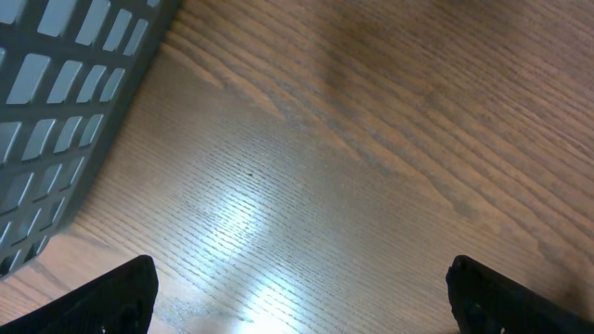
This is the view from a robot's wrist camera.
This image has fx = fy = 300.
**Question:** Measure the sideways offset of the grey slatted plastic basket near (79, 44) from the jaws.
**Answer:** left: 11.3 cm

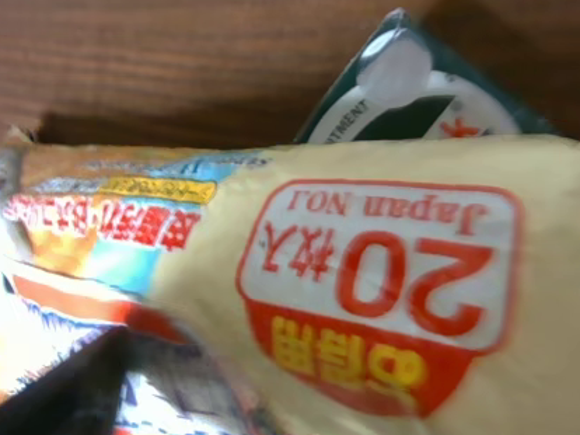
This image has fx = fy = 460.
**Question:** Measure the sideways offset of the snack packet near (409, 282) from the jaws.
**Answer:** right: 1.2 cm

